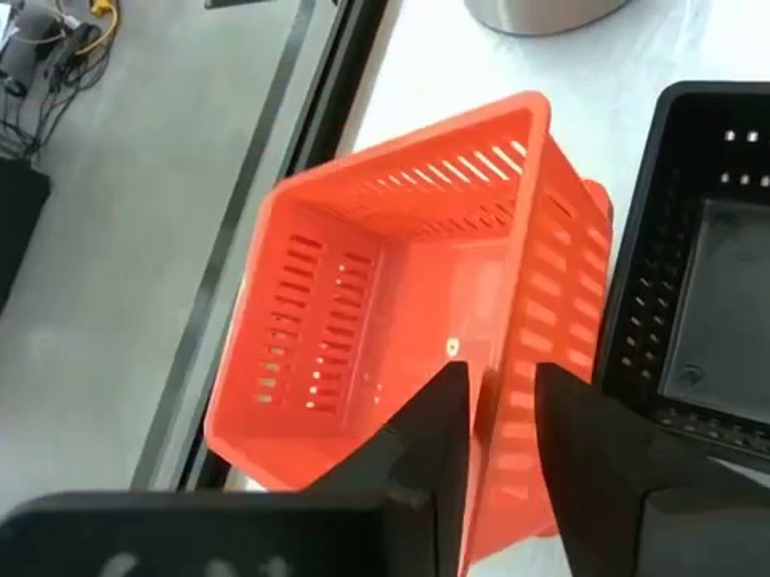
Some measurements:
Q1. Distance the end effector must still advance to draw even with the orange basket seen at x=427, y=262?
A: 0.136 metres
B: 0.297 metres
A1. A

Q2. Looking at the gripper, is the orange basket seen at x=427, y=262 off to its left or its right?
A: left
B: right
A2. A

